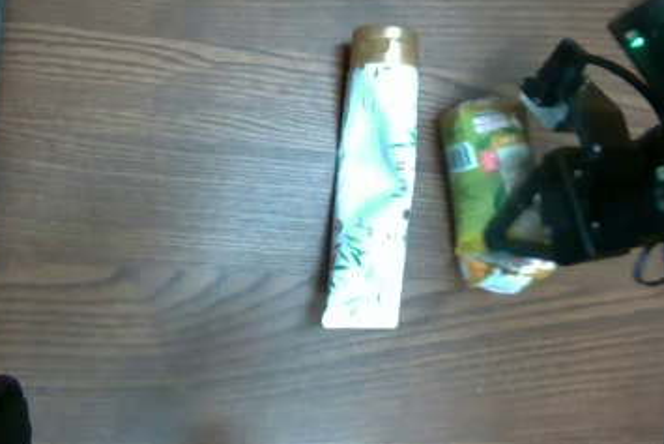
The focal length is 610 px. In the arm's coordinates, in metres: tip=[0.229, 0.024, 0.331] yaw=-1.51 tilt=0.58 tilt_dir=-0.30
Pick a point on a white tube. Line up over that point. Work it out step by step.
White tube: at (378, 141)
Where the gripper would land: (224, 284)
Error right in the picture ≈ 0.100 m
Error up in the picture ≈ 0.099 m
Picture right, in the arm's axes = (cos(yaw), sin(yaw)) = (cos(-1.51), sin(-1.51)) = (0.061, -0.998)
Picture up, in the arm's axes = (-sin(yaw), cos(yaw)) = (0.998, 0.061)
Move = error right · picture right + error up · picture up = 0.100 · (0.061, -0.998) + 0.099 · (0.998, 0.061) = (0.105, -0.094) m
Target = tip + move = (0.229, 0.024) + (0.105, -0.094) = (0.334, -0.070) m
Distance to move = √(0.105² + (-0.094)²) = 0.141 m
Already lined up (within 0.02 m)? 0.141 ≥ 0.02, so no
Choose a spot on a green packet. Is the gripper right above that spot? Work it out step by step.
Green packet: at (487, 148)
Where the gripper would land: (224, 284)
Error right in the picture ≈ 0.172 m
Error up in the picture ≈ 0.095 m
Picture right, in the arm's axes = (cos(yaw), sin(yaw)) = (cos(-1.51), sin(-1.51)) = (0.061, -0.998)
Picture up, in the arm's axes = (-sin(yaw), cos(yaw)) = (0.998, 0.061)
Move = error right · picture right + error up · picture up = 0.172 · (0.061, -0.998) + 0.095 · (0.998, 0.061) = (0.105, -0.166) m
Target = tip + move = (0.229, 0.024) + (0.105, -0.166) = (0.334, -0.142) m
Distance to move = √(0.105² + (-0.166)²) = 0.196 m
Lined up (within 0.02 m)? 0.196 ≥ 0.02, so no
